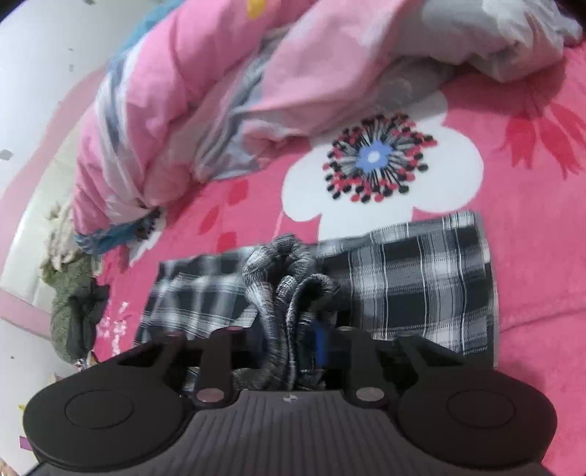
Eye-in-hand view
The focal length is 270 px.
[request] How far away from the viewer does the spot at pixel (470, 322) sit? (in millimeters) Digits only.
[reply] 151
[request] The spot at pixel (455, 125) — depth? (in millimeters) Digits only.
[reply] 226
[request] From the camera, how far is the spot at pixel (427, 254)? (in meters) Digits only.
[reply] 0.192
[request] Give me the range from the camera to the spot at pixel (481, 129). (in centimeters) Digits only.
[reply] 20.6
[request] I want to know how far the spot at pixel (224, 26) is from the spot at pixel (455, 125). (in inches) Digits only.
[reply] 11.6
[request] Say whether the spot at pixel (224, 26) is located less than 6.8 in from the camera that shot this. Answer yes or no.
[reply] no
